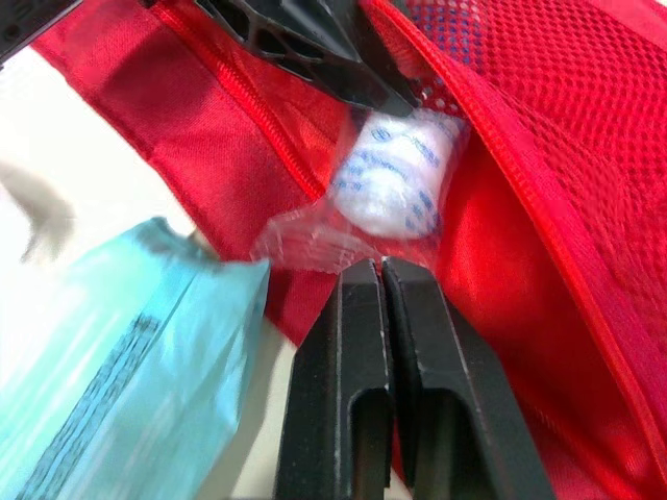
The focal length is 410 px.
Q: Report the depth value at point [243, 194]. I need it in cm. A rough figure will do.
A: 13 cm
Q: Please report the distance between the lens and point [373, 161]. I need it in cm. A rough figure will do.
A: 11 cm
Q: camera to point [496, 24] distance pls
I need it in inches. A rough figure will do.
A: 5 in
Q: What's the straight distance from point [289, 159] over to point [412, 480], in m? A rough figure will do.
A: 0.10 m
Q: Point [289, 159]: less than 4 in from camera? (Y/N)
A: N
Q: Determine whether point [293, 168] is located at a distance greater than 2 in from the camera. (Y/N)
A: Y
